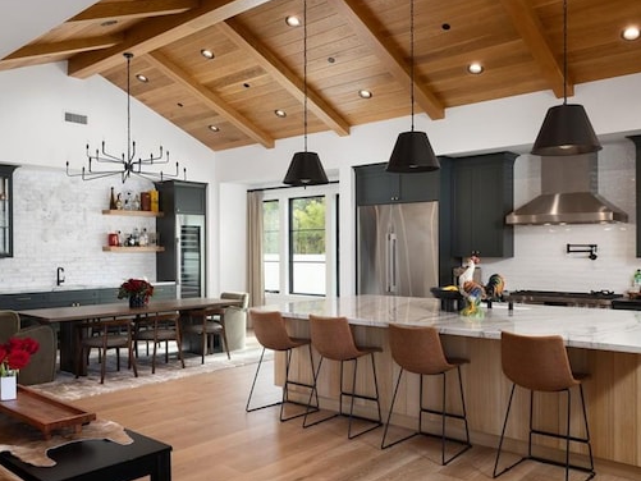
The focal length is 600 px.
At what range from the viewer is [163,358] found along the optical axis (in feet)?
26.0

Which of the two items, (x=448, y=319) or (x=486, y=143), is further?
(x=486, y=143)

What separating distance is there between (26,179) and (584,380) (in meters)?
7.91

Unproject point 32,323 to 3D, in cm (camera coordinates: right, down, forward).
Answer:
(-319, 92, 670)

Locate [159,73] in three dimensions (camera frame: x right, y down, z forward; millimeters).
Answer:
(-2276, -2358, 8499)

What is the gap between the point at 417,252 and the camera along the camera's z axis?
25.1ft

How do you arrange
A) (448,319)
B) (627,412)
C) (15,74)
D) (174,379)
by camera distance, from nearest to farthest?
(627,412), (448,319), (174,379), (15,74)

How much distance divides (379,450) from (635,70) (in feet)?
14.8

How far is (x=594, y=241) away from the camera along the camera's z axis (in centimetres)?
682

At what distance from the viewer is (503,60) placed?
626 centimetres

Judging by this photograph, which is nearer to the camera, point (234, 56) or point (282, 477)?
point (282, 477)

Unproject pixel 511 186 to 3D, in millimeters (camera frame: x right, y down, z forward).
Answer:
(2361, -673, 7401)

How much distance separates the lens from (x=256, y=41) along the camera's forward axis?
23.2ft

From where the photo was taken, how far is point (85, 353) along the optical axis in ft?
22.5

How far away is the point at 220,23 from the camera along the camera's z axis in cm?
664

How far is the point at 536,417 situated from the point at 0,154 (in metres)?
7.22

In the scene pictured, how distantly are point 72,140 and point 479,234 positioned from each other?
19.2ft

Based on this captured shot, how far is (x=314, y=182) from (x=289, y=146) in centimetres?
413

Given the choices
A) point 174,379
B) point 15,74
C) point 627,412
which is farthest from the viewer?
point 15,74

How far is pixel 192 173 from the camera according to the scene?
10188 millimetres

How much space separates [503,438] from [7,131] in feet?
23.6

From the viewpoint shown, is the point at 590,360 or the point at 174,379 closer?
the point at 590,360

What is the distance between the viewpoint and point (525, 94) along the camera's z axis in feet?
22.0
